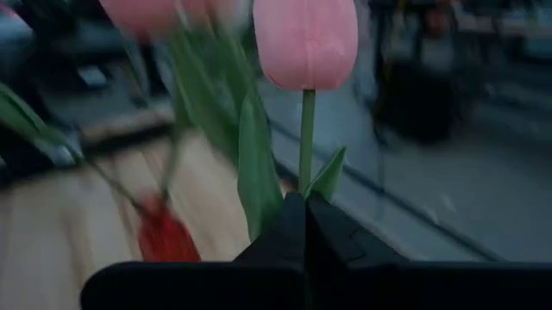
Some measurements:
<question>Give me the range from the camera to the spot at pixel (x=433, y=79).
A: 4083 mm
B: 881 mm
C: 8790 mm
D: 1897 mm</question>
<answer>D</answer>
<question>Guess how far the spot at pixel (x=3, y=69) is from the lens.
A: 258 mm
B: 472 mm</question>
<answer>B</answer>
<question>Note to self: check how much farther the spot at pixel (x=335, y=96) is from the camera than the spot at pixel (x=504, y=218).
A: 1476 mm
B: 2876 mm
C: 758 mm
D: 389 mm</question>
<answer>A</answer>
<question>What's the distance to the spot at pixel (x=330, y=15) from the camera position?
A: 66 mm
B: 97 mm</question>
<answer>B</answer>
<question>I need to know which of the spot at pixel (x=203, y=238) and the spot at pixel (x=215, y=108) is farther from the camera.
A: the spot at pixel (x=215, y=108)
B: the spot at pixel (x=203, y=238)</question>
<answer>B</answer>
